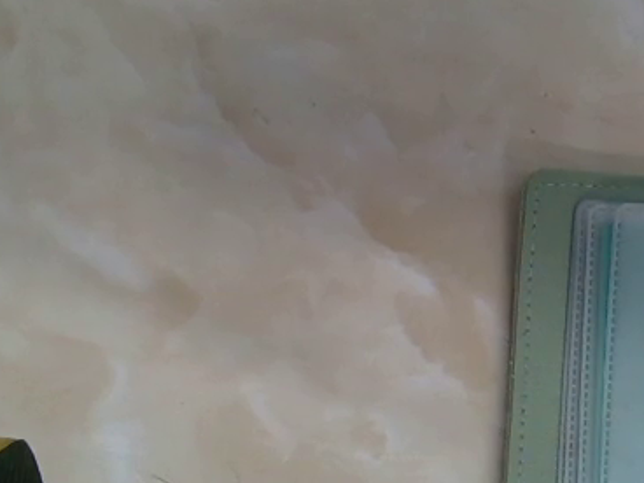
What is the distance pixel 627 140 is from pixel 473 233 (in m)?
0.043

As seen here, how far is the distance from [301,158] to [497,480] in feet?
0.290

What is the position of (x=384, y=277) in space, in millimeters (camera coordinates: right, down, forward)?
(15, 8, 159)

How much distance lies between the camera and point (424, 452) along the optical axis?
0.160m

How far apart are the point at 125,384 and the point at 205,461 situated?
26 mm

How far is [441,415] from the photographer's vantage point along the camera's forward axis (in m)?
0.160

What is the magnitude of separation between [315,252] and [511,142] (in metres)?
0.052

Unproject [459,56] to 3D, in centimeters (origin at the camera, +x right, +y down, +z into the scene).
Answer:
(3.2, -4.3, 15.7)

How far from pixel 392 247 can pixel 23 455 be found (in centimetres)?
8.9

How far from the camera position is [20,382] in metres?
0.162

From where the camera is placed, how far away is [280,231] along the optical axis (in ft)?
0.523

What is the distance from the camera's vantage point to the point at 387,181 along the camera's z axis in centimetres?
15.8

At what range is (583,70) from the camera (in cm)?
15.6

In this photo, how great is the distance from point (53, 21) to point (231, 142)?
0.049m

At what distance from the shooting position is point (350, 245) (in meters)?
0.159

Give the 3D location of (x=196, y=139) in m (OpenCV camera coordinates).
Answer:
(-0.028, -0.023, 0.159)

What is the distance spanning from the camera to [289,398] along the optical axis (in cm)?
16.1

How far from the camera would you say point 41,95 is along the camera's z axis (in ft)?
0.523
